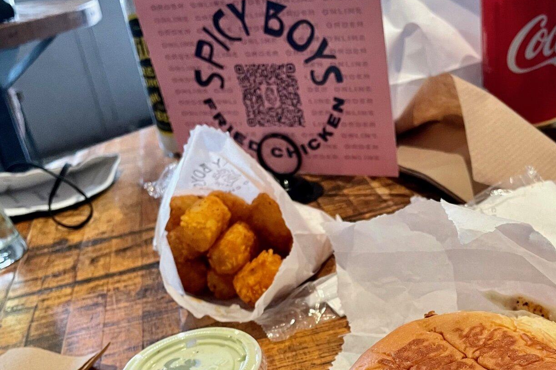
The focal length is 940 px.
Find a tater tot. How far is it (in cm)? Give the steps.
Location: (270, 224)
Endpoints: (256, 197), (287, 254)
Apparent size = sqrt((287 - 256)^2 + (254 - 197)^2) = 65 px
Physical size ≈ 3.8 cm
Distance = focal length * physical size / apparent size = 940 * 3.8 / 65 = 55.0 cm
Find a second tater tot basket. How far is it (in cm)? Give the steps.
Location: (246, 185)
Endpoints: (192, 131), (267, 307)
Apparent size = sqrt((267 - 192)^2 + (307 - 131)^2) = 191 px
Physical size ≈ 11.1 cm
Distance = focal length * physical size / apparent size = 940 * 11.1 / 191 = 54.6 cm
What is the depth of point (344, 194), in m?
0.66
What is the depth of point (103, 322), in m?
0.55
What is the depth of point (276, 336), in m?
0.51
